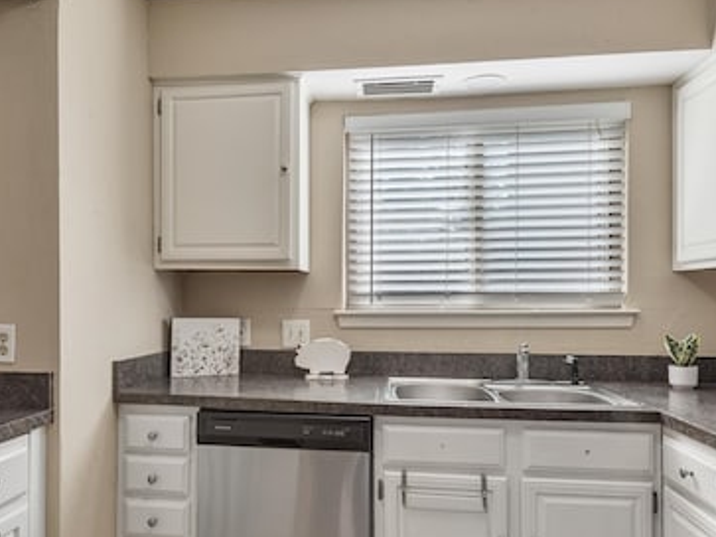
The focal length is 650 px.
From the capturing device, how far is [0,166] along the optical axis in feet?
6.31

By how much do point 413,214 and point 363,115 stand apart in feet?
1.59

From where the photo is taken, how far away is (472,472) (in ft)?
6.97

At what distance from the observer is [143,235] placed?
2518 millimetres

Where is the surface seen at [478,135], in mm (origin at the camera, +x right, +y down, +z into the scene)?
(511, -570, 2906)

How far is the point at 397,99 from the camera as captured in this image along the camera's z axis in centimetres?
290

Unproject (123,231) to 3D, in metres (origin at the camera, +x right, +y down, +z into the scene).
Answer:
(-0.86, -0.13, 2.35)

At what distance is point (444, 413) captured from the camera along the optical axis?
2126 mm

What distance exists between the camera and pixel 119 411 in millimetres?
2257

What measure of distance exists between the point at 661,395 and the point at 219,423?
61.3 inches

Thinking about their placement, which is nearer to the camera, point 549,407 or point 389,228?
point 549,407

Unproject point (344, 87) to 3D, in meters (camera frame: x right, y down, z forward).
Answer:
(-0.06, -0.74, 2.74)

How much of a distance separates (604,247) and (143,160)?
76.3 inches

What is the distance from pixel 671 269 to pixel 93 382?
2.30m

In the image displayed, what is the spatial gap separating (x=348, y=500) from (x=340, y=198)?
4.37ft

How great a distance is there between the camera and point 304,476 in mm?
2161

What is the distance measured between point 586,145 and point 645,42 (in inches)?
19.9

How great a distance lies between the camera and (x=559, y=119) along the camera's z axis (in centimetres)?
286

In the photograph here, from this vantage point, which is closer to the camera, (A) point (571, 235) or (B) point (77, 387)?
(B) point (77, 387)

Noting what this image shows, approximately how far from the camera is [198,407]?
2.22 meters

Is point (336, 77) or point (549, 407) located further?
point (336, 77)
